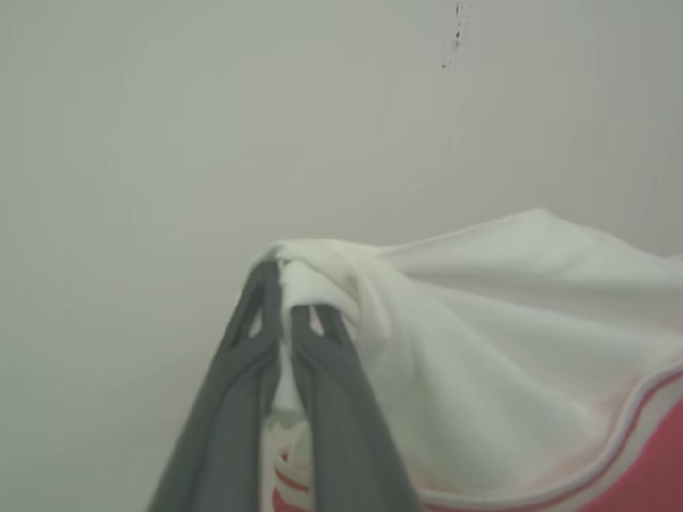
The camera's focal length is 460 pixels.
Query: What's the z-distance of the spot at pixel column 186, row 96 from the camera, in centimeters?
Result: Approx. 37.1 centimeters
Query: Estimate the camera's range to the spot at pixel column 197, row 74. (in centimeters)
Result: Approx. 37.0 centimeters
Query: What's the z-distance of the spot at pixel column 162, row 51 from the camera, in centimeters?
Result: Approx. 35.7 centimeters
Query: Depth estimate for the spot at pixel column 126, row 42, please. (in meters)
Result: Approx. 0.350 meters
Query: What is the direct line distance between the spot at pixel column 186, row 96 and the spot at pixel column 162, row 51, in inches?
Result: Approx. 1.5 inches
